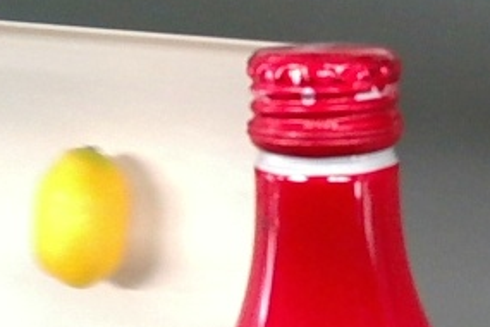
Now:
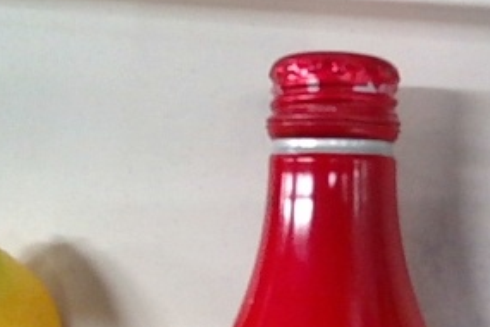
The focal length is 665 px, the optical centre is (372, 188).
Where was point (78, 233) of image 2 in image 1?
[139, 152]
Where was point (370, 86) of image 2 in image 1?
moved
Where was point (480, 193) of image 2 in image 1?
hidden
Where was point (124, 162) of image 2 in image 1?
[159, 121]
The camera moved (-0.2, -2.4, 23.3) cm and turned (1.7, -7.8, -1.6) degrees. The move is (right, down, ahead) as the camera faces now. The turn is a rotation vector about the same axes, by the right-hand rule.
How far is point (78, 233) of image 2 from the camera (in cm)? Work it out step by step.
In image 1: (139, 152)
Lens distortion: small
Corrected for the turn = (139, 152) rotated by (-1.7, 7.8, 1.6) degrees = (238, 168)
Shift in x = 238 - 78 = 160 px
Pixels from centre = 238 - 372 = -134 px
Depth = (focal length * move right - pixels from centre * move ahead) / shift = (665 * (-0.2) - (-134) * 23.3) / 160 = (-133 - (-3122.2)) / 160 = 2989.2 / 160 = 18.7 cm
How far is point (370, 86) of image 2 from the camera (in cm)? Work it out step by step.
In image 1: it moved, so can't triangulate
Depth: about 13.8 cm
